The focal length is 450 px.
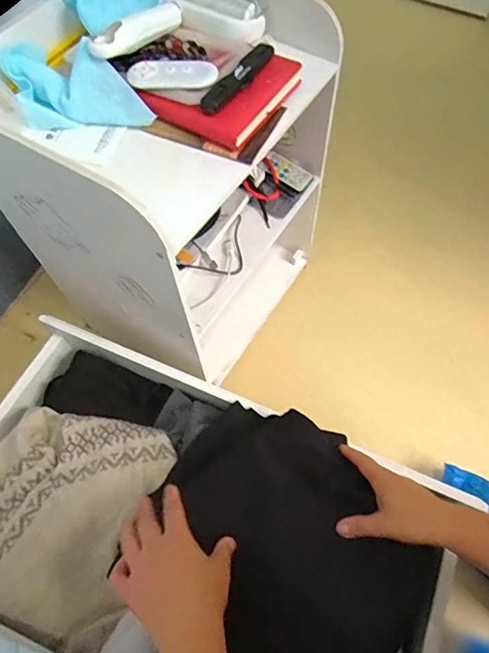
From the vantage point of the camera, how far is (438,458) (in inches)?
29.23

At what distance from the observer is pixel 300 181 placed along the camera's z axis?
2.270ft

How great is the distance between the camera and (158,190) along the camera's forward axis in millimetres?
481

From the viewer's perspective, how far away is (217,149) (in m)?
0.481

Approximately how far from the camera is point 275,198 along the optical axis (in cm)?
67.3

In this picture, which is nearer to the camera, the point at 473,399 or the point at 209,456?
the point at 209,456

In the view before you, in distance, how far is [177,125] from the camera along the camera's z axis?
0.494 meters

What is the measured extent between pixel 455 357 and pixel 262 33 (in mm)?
636

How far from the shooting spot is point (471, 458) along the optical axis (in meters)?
0.740

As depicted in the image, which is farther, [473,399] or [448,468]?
[473,399]

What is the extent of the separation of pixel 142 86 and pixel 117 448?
1.402 ft

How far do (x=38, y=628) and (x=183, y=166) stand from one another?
0.536 meters

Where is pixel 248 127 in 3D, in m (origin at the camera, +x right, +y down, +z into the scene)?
(0.005, -0.210, 0.482)

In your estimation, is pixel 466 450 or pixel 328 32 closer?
pixel 328 32

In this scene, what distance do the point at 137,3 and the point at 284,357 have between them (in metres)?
0.563

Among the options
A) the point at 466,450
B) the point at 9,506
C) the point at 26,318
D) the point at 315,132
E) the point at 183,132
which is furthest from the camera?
the point at 26,318

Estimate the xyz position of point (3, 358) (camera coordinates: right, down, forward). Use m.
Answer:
(-0.442, 0.059, 0.855)

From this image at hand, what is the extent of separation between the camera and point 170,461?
1.917 ft

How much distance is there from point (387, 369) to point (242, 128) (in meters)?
0.530

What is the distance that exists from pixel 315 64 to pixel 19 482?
2.060ft

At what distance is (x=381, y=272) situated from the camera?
0.936m

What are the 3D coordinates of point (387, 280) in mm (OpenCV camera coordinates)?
(296, -95, 921)

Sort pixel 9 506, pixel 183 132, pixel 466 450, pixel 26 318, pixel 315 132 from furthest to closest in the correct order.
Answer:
pixel 26 318 > pixel 466 450 > pixel 315 132 > pixel 9 506 > pixel 183 132
